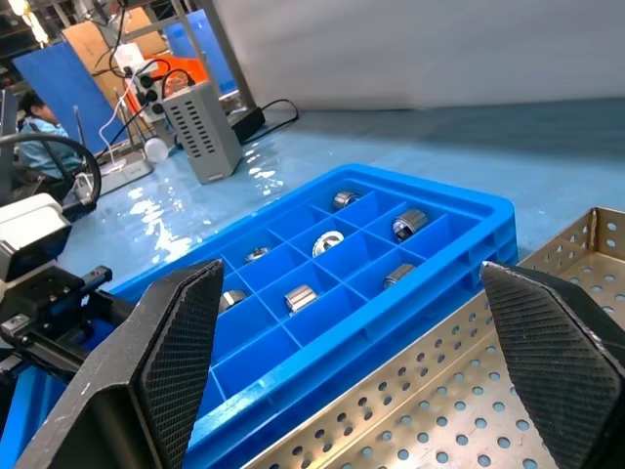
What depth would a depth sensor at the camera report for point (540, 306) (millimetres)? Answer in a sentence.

In this image, the depth of point (540, 306) is roughly 80 mm.

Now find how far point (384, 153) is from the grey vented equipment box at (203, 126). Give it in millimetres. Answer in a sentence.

Measured in 3D, the distance from the grey vented equipment box at (203, 126) to point (384, 153) is 350 mm.

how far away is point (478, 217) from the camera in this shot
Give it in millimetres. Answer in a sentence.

Seen from the camera, point (478, 217) lies at a depth of 292 mm.

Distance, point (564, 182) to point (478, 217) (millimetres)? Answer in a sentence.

The segment joining point (564, 182) and point (478, 217) has a length of 146 mm.

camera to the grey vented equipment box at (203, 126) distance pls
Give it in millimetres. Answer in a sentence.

The distance between the lens and the grey vented equipment box at (203, 126) is 724 mm.

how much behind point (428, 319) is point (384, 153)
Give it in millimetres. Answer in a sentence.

With point (428, 319) set to zero depth, point (384, 153) sits at 342 mm.

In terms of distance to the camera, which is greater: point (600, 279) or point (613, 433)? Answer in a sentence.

Of point (600, 279) and point (613, 433), the one with the larger depth is point (600, 279).

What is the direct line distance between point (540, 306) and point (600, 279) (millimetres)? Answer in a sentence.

Measured point to point, point (540, 306) and point (600, 279) are 240 mm apart.

